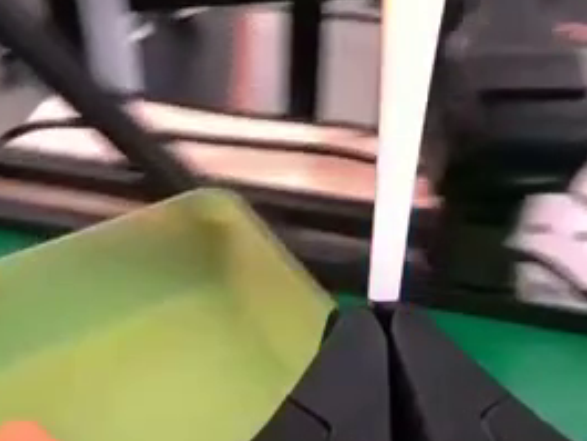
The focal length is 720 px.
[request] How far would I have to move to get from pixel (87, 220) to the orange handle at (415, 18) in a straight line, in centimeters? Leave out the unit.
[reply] 40.0
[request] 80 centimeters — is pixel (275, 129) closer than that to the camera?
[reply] Yes
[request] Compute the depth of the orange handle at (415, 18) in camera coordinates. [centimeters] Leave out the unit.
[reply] 10.3
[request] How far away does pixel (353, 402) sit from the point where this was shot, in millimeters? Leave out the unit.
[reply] 75
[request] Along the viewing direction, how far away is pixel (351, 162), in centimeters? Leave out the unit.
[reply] 53.1
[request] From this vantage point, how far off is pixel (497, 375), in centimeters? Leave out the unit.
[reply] 40.0
